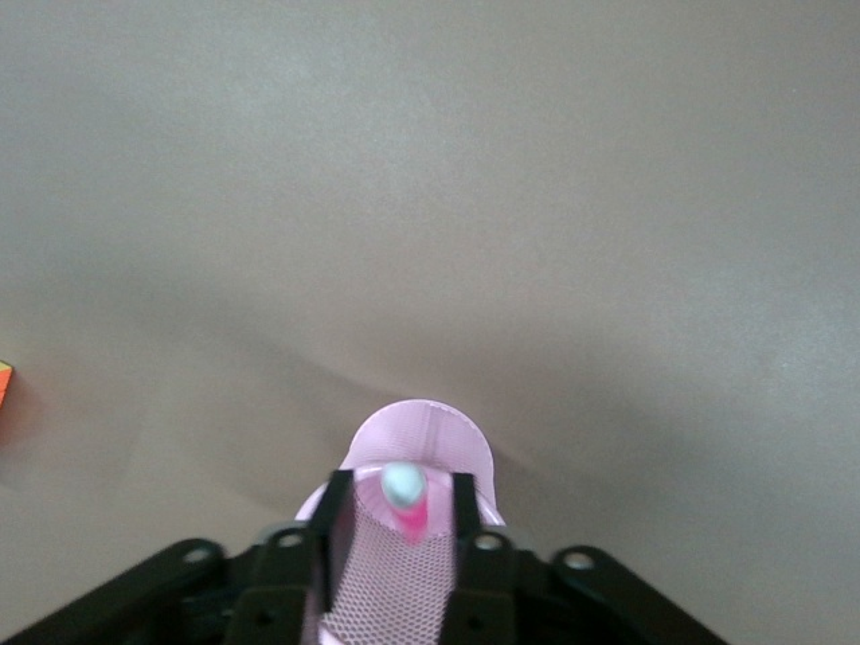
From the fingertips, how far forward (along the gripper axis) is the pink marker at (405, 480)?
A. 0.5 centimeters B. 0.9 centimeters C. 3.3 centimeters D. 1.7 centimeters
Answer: C.
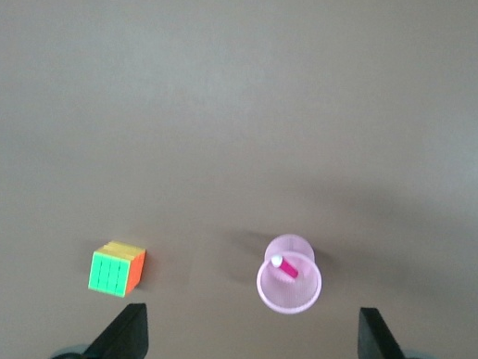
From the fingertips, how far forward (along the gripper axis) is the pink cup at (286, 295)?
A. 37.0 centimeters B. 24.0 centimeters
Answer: A.
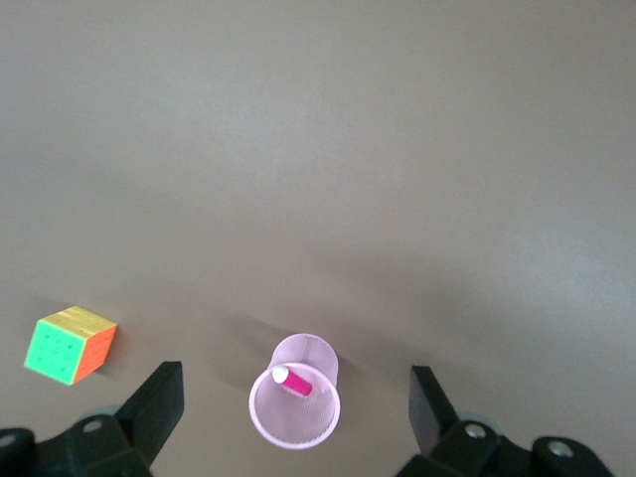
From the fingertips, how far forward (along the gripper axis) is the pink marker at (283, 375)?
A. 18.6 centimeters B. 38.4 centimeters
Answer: A.
